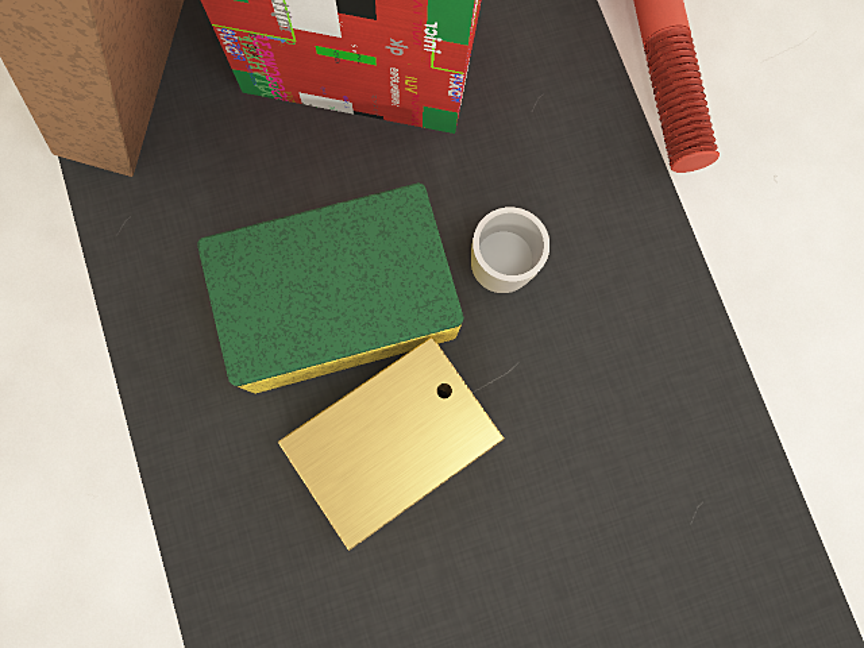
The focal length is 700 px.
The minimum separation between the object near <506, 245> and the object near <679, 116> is 2.4 in.
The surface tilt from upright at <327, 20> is 0 degrees.
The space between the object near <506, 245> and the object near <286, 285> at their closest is 0.5 in.
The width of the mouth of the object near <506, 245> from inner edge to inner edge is 1.0 in.
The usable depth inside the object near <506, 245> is 0.8 in.
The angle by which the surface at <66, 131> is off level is 90 degrees.
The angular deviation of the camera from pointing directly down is 11 degrees.
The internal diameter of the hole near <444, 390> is 0.2 in.
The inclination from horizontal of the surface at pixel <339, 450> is 0 degrees.
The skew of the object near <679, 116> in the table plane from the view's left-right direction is 82 degrees.
